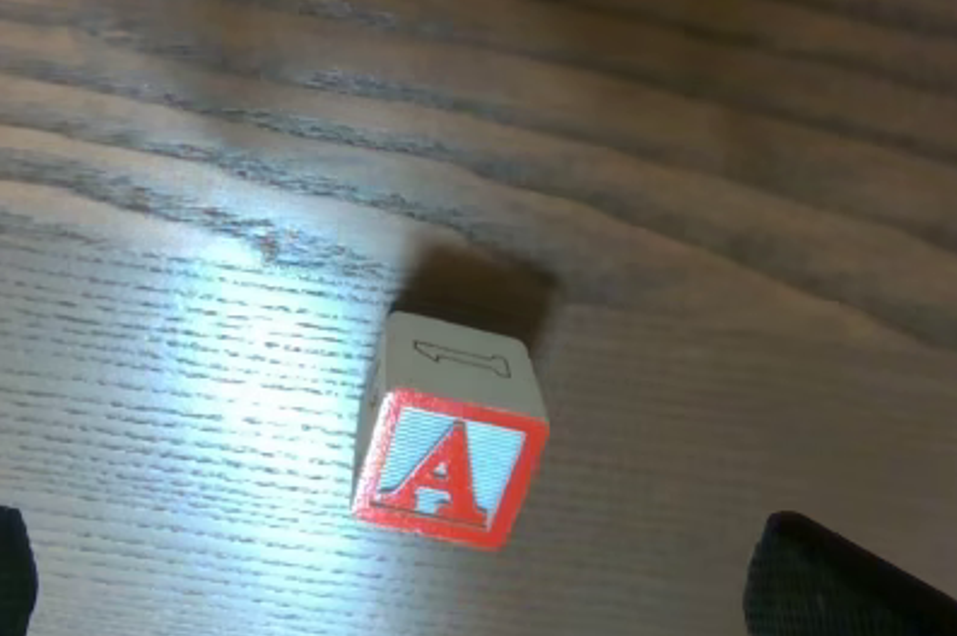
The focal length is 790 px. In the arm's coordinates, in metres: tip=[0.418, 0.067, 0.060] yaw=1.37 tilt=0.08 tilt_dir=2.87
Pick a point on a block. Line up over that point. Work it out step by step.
Block: at (454, 413)
Going straight down, the gripper lands at: (374, 364)
Error right in the picture ≈ 0.014 m
Error up in the picture ≈ -0.005 m
Picture right, in the arm's axes = (cos(yaw), sin(yaw)) = (cos(1.37), sin(1.37)) = (0.199, 0.980)
Picture up, in the arm's axes = (-sin(yaw), cos(yaw)) = (-0.980, 0.199)
Move = error right × picture right + error up × picture up = 0.014 × (0.199, 0.980) + (-0.005) × (-0.980, 0.199) = (0.008, 0.013) m
Target = tip + move = (0.418, 0.067) + (0.008, 0.013) = (0.426, 0.080) m
Length of the move = √(0.008² + 0.013²) = 0.015 m
Lined up already (within 0.02 m)? 0.015 < 0.02, so yes
